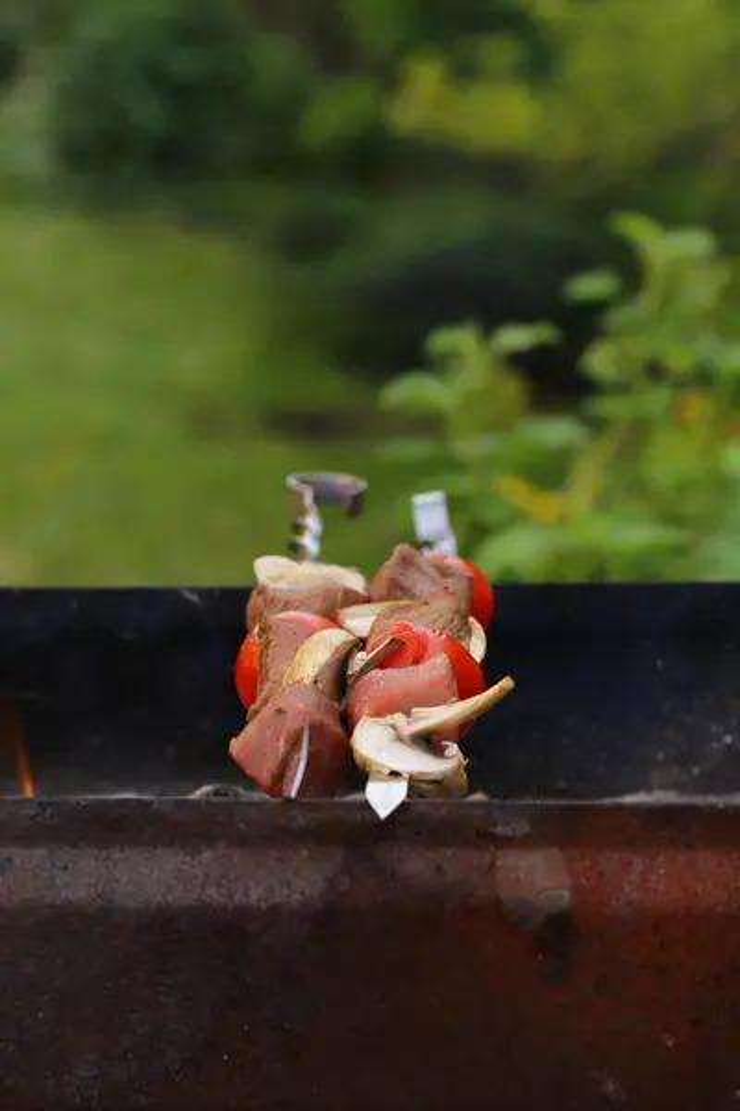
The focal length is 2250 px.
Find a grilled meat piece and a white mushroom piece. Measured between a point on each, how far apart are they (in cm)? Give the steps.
Grilled meat piece: at (295, 745), depth ≈ 82.2 cm
White mushroom piece: at (413, 754), depth ≈ 80.7 cm
Difference in the image plane ≈ 4.3 cm
Depth difference = 82.2 − 80.7 = 1.5 cm
Straight-line distance = √(difference in the image plane² + depth difference²) = √(4.3² + 1.5²) = 4.6 cm
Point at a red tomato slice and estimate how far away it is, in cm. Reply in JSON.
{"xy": [430, 649], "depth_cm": 85.5}
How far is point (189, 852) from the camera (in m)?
0.782
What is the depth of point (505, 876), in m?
0.777
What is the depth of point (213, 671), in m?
1.118
